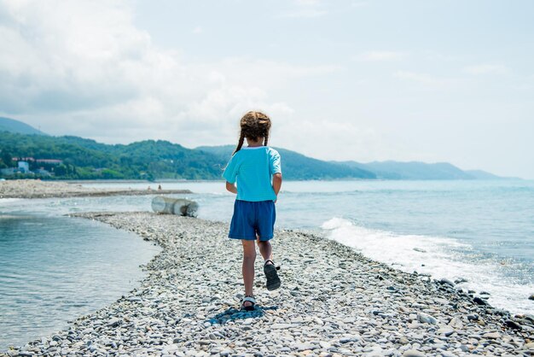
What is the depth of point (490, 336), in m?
5.906
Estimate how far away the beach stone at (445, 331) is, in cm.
594.9
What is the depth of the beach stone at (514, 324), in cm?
687.5
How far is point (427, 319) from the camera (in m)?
6.398
